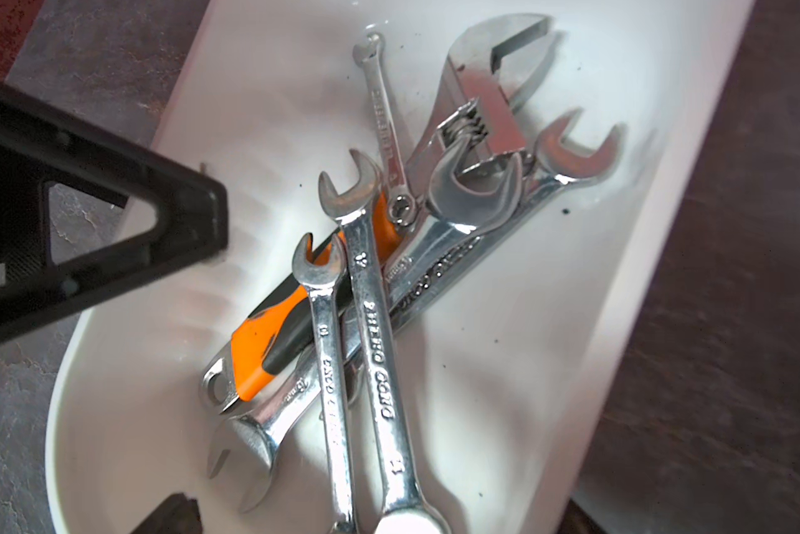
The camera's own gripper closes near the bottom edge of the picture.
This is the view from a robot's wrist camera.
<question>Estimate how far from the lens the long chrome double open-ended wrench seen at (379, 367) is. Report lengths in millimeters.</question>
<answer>Roughly 154 millimetres.</answer>
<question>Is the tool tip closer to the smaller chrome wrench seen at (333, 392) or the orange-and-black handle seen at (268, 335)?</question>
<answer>The smaller chrome wrench.</answer>
